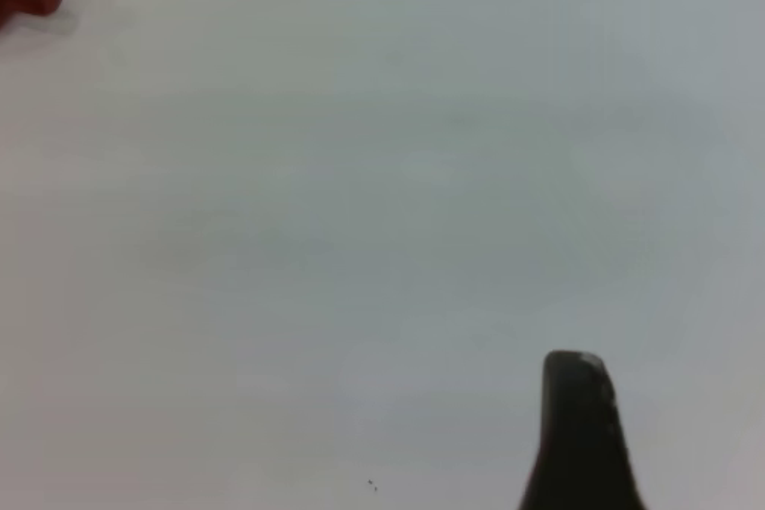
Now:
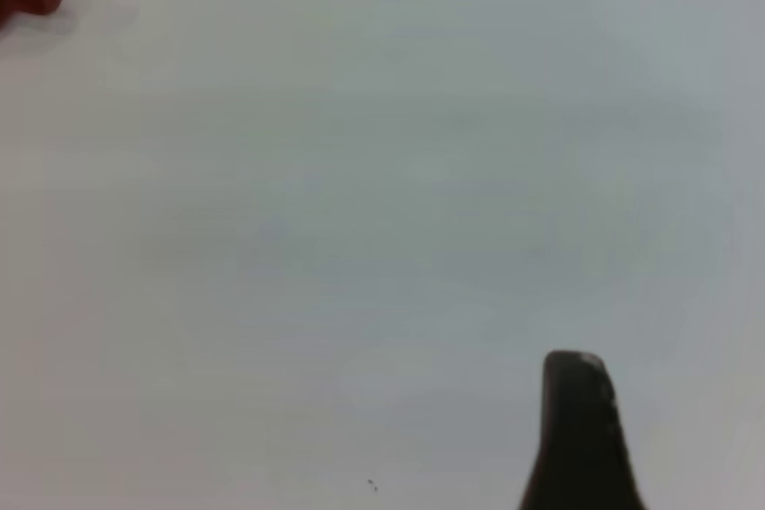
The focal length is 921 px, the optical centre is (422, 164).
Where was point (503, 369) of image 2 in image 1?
[501, 369]
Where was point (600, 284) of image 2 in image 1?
[599, 284]
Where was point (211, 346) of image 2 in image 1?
[210, 346]
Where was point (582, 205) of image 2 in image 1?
[580, 205]
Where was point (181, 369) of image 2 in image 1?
[180, 369]
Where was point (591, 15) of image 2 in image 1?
[590, 16]
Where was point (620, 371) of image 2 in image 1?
[619, 371]
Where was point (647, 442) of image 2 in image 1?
[646, 442]
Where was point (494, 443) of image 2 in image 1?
[492, 443]
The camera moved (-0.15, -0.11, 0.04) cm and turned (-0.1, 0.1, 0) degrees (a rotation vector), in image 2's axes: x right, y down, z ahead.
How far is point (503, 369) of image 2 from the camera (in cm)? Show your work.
In image 1: (501, 369)
Lens distortion: small
Corrected for the turn = (501, 369) rotated by (0.1, -0.1, 0) degrees = (499, 367)
Disparity in x = 499 - 503 = -4 px, too small to triangulate
Depth ≈ 47.6 cm
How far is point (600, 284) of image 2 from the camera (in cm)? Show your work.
In image 1: (599, 284)
Lens distortion: small
Corrected for the turn = (599, 284) rotated by (0.1, -0.1, 0) degrees = (597, 282)
Disparity in x = 597 - 600 = -3 px, too small to triangulate
Depth ≈ 49.8 cm
